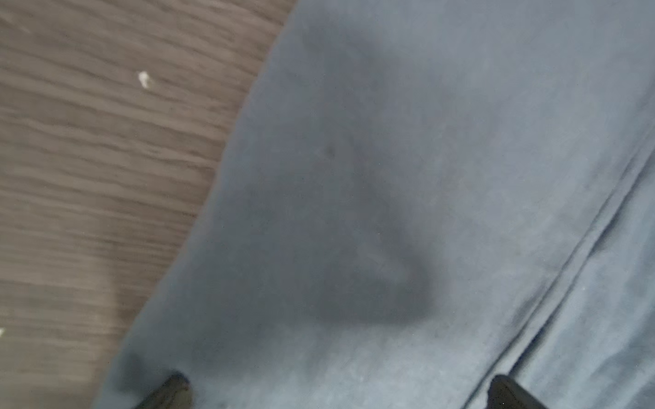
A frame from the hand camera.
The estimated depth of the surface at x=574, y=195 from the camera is 104 millimeters.
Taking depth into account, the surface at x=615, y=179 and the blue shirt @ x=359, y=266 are 94 millimeters apart.
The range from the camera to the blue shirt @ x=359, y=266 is 103 millimeters.
